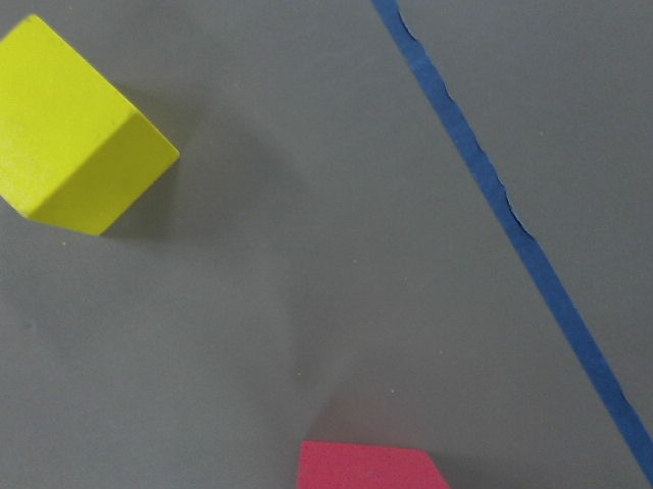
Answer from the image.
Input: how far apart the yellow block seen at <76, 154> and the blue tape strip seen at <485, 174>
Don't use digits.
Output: One hundred fifty-eight millimetres
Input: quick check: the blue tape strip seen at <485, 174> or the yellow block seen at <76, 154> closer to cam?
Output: The yellow block
